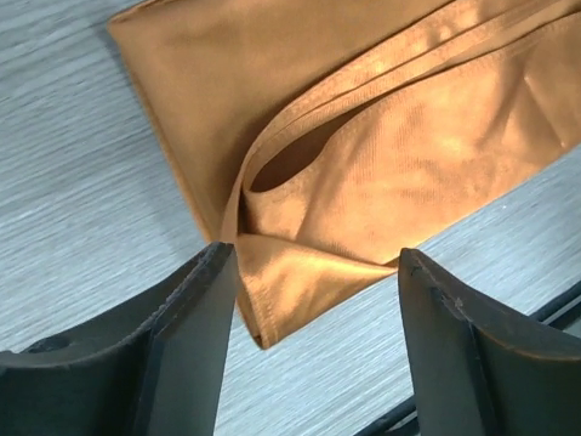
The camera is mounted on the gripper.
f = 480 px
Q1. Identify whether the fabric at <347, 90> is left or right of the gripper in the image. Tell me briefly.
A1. Right, no doubt.

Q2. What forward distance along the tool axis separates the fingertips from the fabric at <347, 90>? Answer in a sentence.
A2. It's 3.5 in.

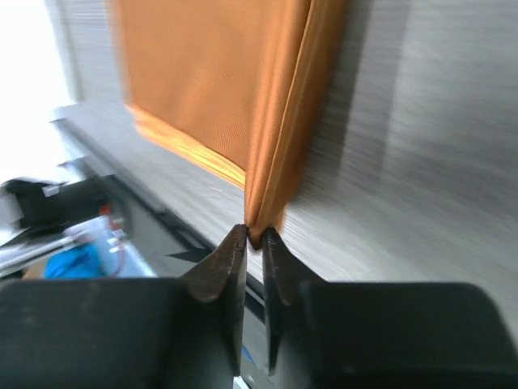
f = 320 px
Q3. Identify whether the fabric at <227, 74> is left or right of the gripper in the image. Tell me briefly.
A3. Left, no doubt.

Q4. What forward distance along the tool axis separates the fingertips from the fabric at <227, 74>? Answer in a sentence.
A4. It's 3.3 in.

